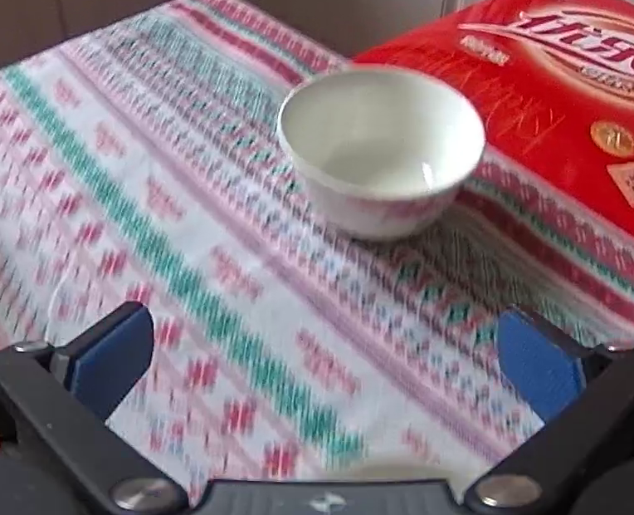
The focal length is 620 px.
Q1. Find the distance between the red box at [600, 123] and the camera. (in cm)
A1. 43 cm from the camera.

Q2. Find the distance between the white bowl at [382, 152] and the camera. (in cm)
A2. 37 cm from the camera.

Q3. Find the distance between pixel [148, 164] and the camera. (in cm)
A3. 38 cm from the camera.

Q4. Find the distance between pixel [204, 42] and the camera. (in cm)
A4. 47 cm from the camera.

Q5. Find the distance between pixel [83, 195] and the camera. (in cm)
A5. 36 cm from the camera.

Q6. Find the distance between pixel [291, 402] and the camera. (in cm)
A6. 28 cm from the camera.

